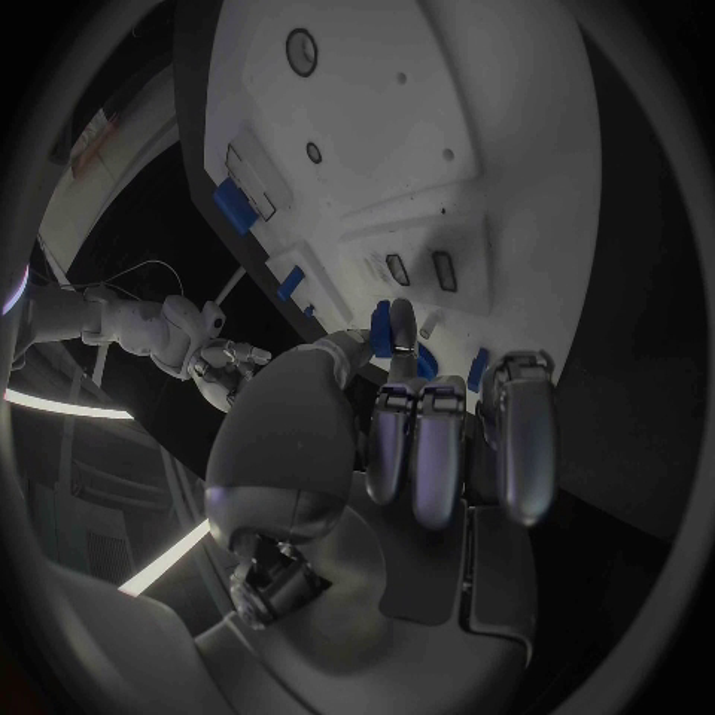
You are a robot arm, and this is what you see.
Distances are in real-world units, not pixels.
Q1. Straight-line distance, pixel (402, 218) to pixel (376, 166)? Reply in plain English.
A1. I'd say 3.2 cm.

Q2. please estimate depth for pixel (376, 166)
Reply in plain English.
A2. Approximately 8.5 cm.

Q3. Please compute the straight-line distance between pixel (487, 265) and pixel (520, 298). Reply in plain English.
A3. 2.6 cm or so.

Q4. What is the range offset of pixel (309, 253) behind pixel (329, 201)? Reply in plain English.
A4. About 8.2 cm further away.

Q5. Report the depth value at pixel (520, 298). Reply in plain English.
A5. I'd say 9.0 cm.

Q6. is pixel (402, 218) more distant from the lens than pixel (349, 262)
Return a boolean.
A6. False

